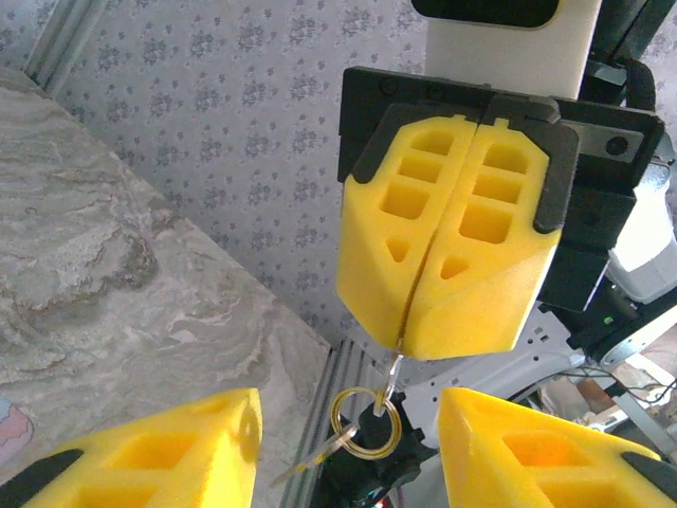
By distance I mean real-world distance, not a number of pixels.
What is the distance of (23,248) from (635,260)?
59.3 cm

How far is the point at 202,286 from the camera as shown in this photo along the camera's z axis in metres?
0.631

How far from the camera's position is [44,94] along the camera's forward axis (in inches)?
26.82

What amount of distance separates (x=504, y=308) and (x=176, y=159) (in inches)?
29.63

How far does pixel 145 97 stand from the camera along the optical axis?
28.34 inches

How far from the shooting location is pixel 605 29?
0.169 meters

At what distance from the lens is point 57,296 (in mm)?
441

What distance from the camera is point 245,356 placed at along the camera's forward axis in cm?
59.2

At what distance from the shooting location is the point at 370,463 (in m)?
0.462

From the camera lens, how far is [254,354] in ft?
1.999

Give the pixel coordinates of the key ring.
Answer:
[364,423]

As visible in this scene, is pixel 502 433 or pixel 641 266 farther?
pixel 641 266

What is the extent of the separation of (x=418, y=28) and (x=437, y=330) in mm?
636

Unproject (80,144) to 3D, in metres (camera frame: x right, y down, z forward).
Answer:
(-0.408, -0.175, 0.656)

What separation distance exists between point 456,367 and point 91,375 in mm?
370

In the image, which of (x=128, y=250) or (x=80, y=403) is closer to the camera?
(x=80, y=403)

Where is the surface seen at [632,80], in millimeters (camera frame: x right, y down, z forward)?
(130, -76, 181)

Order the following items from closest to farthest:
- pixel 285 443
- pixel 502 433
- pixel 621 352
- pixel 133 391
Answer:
pixel 502 433 → pixel 621 352 → pixel 133 391 → pixel 285 443
